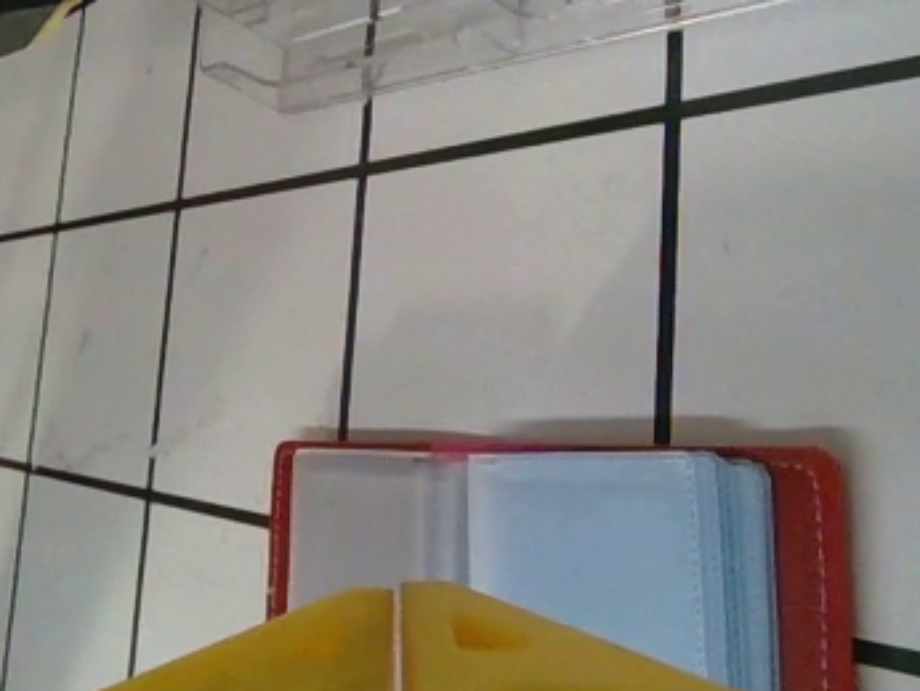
Prompt: Q: lateral offset of the red card holder at pixel 586,548 from the end effector's fingertips. Report lengths in millimetres. Roughly is fine.
Response: 40 mm right

Prompt: What's the camera depth reading for the red card holder at pixel 586,548? Report lengths in millimetres. Roughly is fine.
Response: 205 mm

